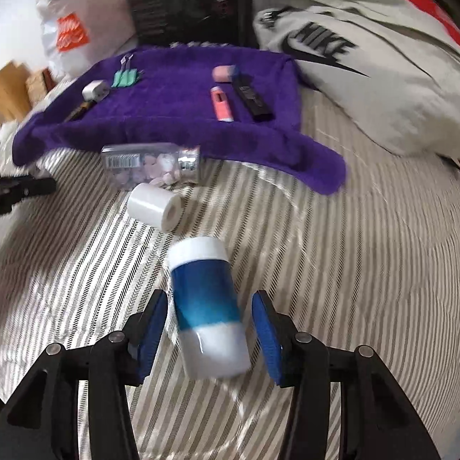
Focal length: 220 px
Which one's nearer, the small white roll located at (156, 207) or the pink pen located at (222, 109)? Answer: small white roll
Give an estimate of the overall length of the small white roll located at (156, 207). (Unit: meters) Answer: 0.040
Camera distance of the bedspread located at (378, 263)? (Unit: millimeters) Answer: 137
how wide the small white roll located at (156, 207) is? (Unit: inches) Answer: 1.0
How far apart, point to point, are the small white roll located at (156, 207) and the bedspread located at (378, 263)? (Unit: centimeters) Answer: 17.4
